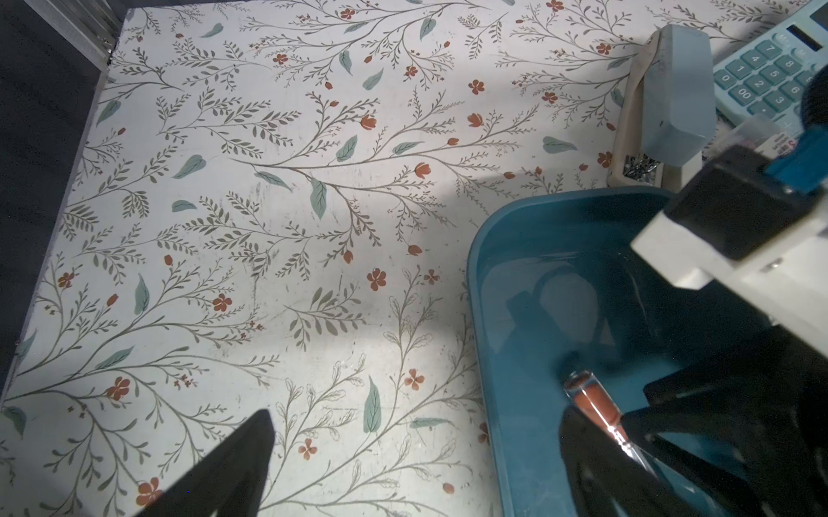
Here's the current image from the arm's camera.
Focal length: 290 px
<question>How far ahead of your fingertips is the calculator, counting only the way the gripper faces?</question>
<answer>25.6 cm</answer>
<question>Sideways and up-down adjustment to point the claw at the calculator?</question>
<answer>31.8 cm to the right, 10.6 cm up</answer>
